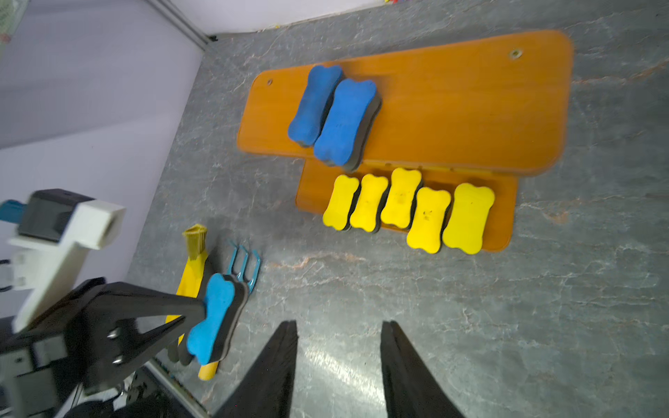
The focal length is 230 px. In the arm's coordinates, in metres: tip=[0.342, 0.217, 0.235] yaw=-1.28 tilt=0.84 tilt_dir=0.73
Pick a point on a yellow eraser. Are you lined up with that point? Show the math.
Yellow eraser: at (472, 199)
Spot straight below the gripper: (414, 296)
Gap right in the picture: about 0.074 m
Gap up in the picture: about 0.101 m
Picture right, in the arm's axes = (cos(yaw), sin(yaw)) = (cos(-1.28), sin(-1.28)) = (0.287, -0.958)
Picture up, in the arm's axes = (-sin(yaw), cos(yaw)) = (0.958, 0.287)
Move = gap right * picture right + gap up * picture up = 0.074 * (0.287, -0.958) + 0.101 * (0.958, 0.287) = (0.118, -0.042) m
Goal = tip + move = (0.342, 0.217) + (0.118, -0.042) = (0.460, 0.175) m
Length of the move = sqrt(0.118^2 + (-0.042)^2) = 0.125 m
Lined up (within 0.02 m)? 0.125 >= 0.02, so no
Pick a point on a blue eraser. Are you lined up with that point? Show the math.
Blue eraser: at (305, 126)
Spot straight below the gripper: (414, 296)
Gap right in the picture: about -0.059 m
Gap up in the picture: about 0.140 m
Picture right, in the arm's axes = (cos(yaw), sin(yaw)) = (cos(-1.28), sin(-1.28)) = (0.287, -0.958)
Picture up, in the arm's axes = (-sin(yaw), cos(yaw)) = (0.958, 0.287)
Move = gap right * picture right + gap up * picture up = -0.059 * (0.287, -0.958) + 0.140 * (0.958, 0.287) = (0.117, 0.097) m
Goal = tip + move = (0.342, 0.217) + (0.117, 0.097) = (0.459, 0.314) m
Length of the move = sqrt(0.117^2 + 0.097^2) = 0.152 m
Lined up (within 0.02 m)? 0.152 >= 0.02, so no
